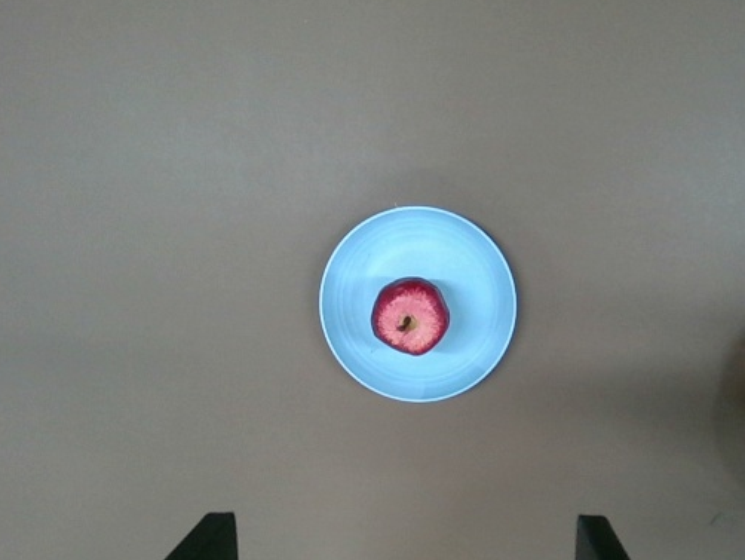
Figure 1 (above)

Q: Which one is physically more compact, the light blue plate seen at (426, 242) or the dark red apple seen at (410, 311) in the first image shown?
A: the dark red apple
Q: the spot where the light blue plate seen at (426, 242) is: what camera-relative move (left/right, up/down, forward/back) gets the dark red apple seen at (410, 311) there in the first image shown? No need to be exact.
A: right by 1cm, up by 7cm, forward by 6cm
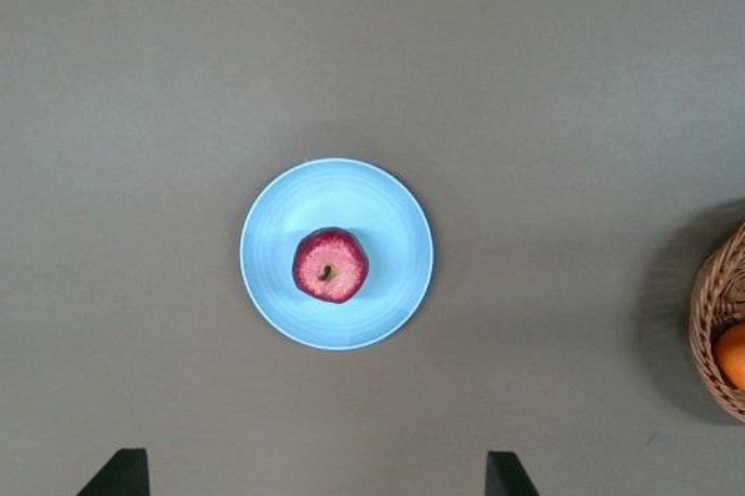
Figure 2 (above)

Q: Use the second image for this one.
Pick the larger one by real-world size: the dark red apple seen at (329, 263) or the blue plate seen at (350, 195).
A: the blue plate
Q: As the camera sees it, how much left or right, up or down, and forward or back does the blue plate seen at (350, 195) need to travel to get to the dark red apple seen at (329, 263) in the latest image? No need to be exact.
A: left by 2cm, down by 7cm, back by 6cm
